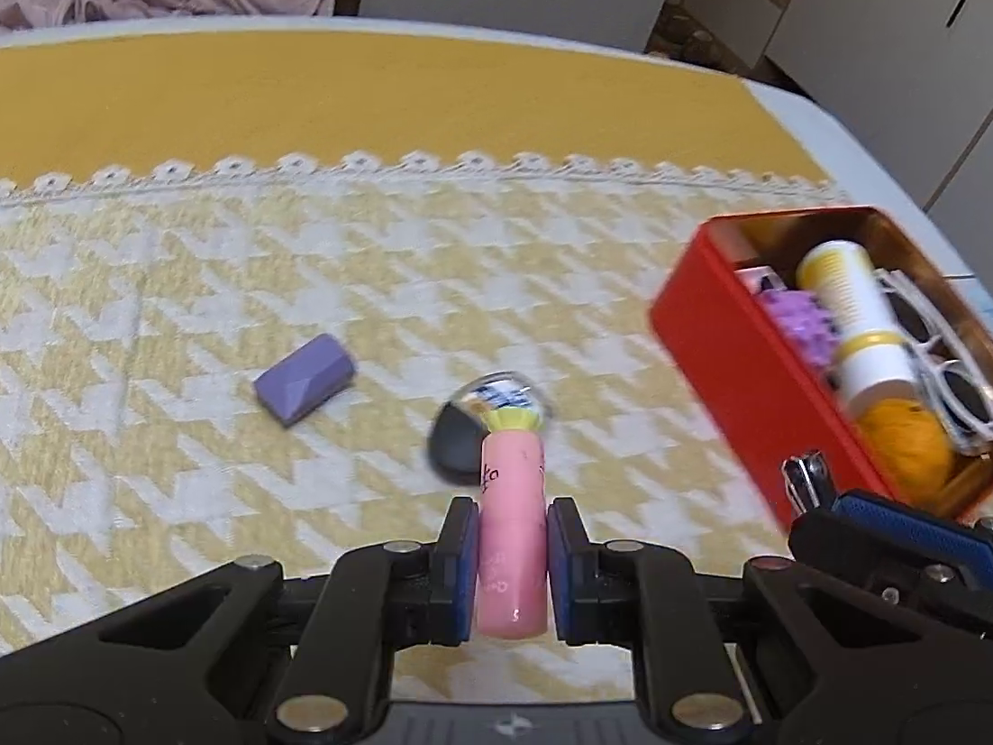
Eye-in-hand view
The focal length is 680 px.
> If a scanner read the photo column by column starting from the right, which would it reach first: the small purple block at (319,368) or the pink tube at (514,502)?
The pink tube.
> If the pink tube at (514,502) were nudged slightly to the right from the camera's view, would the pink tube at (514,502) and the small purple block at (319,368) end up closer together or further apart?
Further apart.
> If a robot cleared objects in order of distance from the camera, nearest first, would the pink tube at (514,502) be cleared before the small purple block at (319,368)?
Yes.
